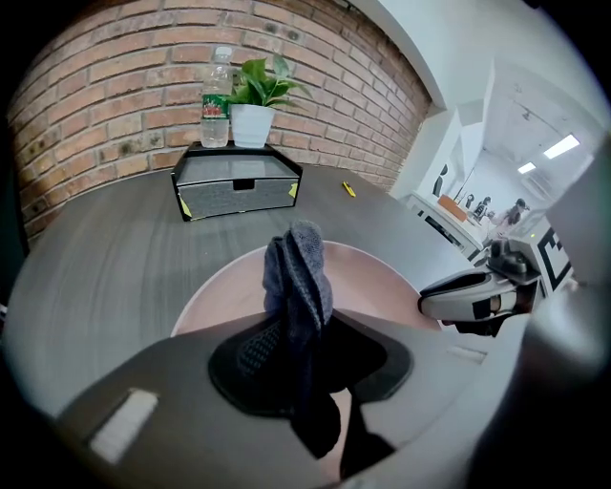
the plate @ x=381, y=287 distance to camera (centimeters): 16.5
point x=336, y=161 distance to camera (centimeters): 63.0
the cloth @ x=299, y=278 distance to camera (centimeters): 8.5
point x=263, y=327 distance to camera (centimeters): 6.6
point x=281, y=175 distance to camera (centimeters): 23.4
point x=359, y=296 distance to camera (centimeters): 16.5
